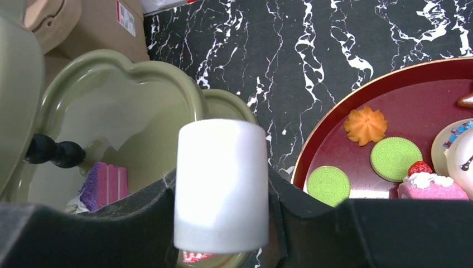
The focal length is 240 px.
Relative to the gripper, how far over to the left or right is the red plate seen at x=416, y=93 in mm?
200 mm right.
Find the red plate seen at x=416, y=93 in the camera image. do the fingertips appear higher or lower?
Lower.
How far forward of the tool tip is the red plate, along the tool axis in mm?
113 mm.
